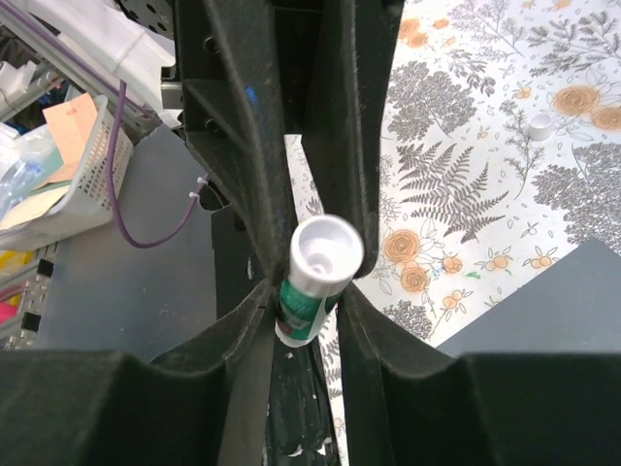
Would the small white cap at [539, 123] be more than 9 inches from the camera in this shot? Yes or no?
yes
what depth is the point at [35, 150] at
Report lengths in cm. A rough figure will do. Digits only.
81
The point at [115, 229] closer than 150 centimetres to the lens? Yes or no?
yes
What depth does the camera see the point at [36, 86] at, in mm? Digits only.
1141
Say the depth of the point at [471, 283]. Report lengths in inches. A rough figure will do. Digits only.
14
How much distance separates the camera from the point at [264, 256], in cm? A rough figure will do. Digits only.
11
